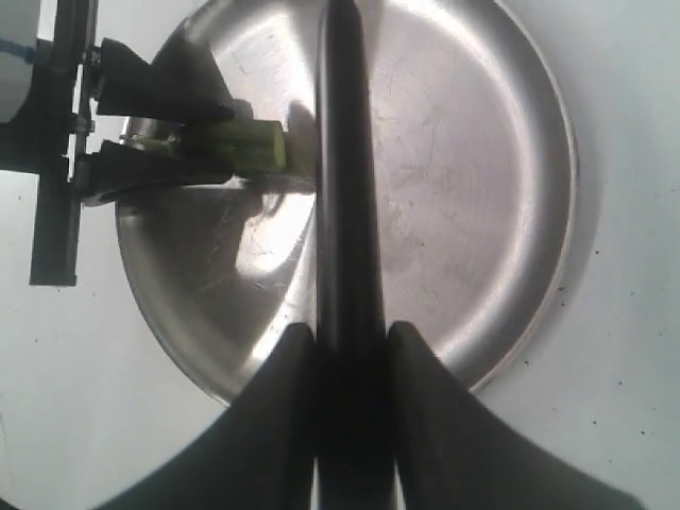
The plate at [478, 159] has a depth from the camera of 27 centimeters.
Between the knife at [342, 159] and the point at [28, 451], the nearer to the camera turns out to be the knife at [342, 159].
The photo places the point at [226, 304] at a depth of 32 centimeters.
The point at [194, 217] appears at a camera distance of 33 centimeters.
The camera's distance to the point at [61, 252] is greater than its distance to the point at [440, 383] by 16 centimeters.
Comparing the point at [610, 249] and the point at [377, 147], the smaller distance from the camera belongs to the point at [610, 249].
